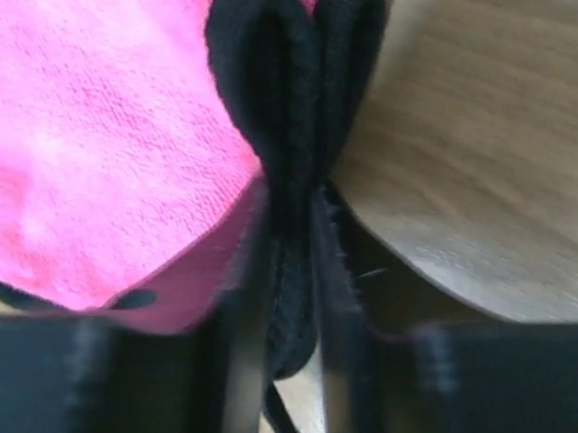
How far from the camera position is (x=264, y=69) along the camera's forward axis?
0.407ft

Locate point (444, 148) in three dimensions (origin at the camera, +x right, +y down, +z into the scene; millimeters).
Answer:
(39, -18, 135)

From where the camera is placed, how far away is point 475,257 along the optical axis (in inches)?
5.65

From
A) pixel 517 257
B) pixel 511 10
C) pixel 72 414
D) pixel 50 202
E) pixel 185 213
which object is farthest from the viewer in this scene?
pixel 50 202

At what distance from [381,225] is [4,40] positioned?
0.486 ft

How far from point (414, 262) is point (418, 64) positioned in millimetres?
55

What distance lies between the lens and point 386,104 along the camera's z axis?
137 millimetres

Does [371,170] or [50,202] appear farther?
[50,202]

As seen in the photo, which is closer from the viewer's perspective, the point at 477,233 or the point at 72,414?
the point at 72,414

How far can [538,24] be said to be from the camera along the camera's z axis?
114 mm

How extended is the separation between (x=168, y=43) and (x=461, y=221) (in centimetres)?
9.9

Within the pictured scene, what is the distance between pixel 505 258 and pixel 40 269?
17.6 cm

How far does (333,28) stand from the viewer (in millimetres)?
127

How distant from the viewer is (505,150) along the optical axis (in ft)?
0.423

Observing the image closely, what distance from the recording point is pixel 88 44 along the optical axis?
17.9 cm

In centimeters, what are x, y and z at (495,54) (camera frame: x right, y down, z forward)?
(4.8, -3.8, 12.1)

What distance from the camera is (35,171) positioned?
210 millimetres

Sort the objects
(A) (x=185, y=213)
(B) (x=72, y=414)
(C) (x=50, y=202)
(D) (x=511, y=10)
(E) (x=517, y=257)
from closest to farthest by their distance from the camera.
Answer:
(B) (x=72, y=414) → (D) (x=511, y=10) → (E) (x=517, y=257) → (A) (x=185, y=213) → (C) (x=50, y=202)

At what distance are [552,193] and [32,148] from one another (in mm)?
183

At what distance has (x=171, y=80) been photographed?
0.164m

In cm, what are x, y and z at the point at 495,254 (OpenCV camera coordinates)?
(5.4, 0.9, 14.0)

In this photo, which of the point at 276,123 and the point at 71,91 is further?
the point at 71,91

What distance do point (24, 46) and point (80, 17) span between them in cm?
2.9
